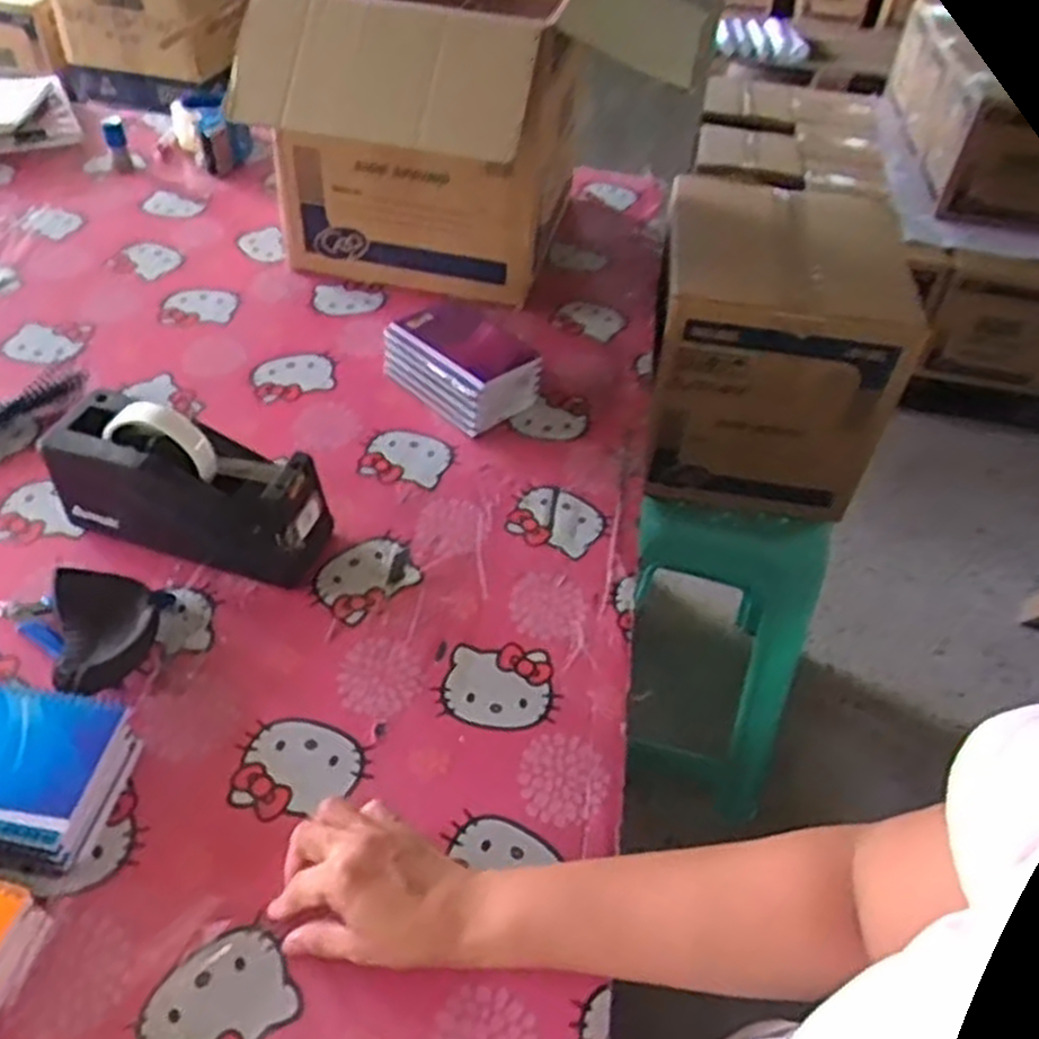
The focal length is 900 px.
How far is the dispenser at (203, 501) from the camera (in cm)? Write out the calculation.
Endpoints: (41, 442), (333, 531)
Physical size ≈ 23.7 cm
Apparent size = √((333 − 41)² + (531 − 442)²) = 305 px
Distance = focal length × physical size ÷ apparent size = 900 × 23.7 ÷ 305 = 69.9 cm
